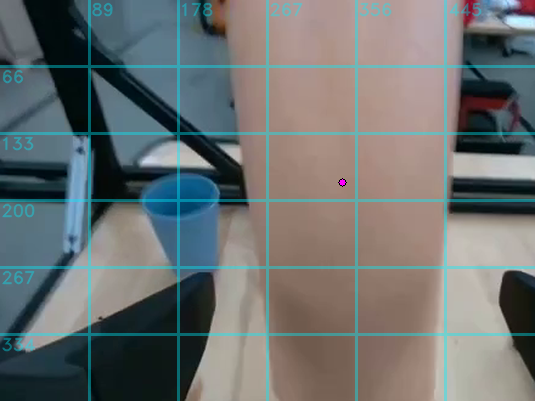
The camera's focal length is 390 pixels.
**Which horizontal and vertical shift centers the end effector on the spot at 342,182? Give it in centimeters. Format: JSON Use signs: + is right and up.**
{"right_cm": -0.5, "up_cm": 2.9}

